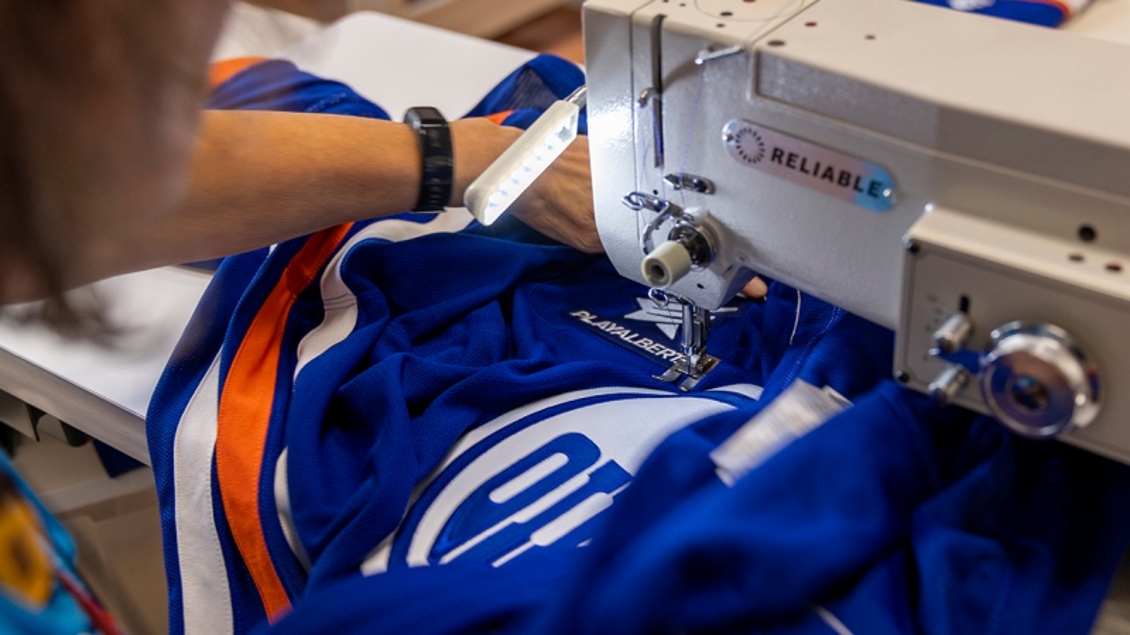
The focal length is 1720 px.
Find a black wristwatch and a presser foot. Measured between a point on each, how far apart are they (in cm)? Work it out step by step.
Black wristwatch: pixel (432, 157), depth ≈ 100.2 cm
Presser foot: pixel (688, 373), depth ≈ 93.8 cm
Difference across the image ≈ 19.0 cm
Depth difference = 100.2 - 93.8 = 6.4 cm
Straight-line distance = sqrt(difference across the image^2 + depth difference^2) = sqrt(19.0^2 + 6.4^2) = 20.0 cm
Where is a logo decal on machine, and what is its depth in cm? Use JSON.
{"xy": [810, 165], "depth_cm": 80.4}
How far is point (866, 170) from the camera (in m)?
0.785
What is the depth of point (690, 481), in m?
0.767
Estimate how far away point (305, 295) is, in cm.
98.6
